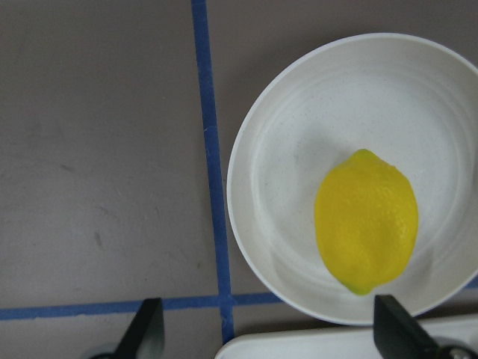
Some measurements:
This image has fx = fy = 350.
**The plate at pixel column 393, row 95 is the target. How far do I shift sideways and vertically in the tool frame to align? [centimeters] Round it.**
Right: 10 centimeters, up: 11 centimeters

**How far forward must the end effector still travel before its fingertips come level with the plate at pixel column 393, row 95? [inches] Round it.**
4 inches

